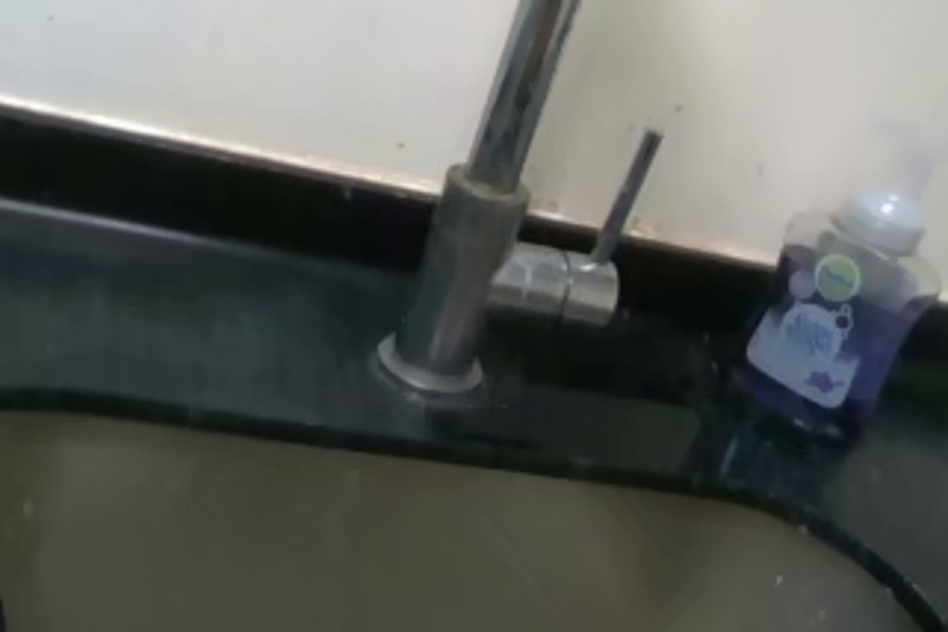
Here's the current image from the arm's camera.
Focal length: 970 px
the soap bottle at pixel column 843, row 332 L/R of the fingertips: right
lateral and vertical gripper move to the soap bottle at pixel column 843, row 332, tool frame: right 7.0 inches / down 6.9 inches
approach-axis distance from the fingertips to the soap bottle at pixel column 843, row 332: 13.3 inches
